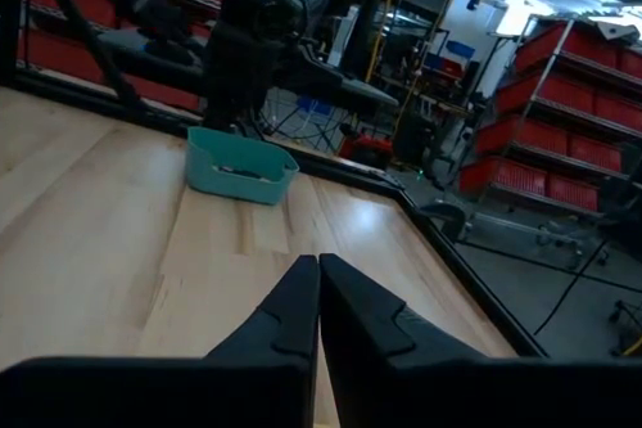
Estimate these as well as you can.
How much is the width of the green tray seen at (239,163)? About 147 mm
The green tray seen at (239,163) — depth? About 644 mm
